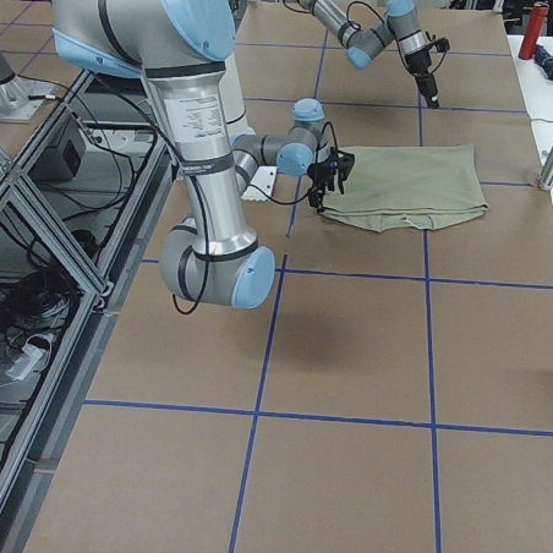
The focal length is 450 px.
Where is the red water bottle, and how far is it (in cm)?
(538, 18), 193.5 cm
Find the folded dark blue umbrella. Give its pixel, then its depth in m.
(543, 59), 2.027 m
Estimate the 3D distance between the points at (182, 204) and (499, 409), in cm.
106.4
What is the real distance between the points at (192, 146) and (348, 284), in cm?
62.8
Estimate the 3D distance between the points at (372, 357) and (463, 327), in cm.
25.0
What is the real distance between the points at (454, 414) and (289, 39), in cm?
174.1
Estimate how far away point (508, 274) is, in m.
1.245
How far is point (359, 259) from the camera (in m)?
1.273
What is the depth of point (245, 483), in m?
0.936
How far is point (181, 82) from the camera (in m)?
0.634
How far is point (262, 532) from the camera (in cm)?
88.5
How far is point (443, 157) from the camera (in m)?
1.506
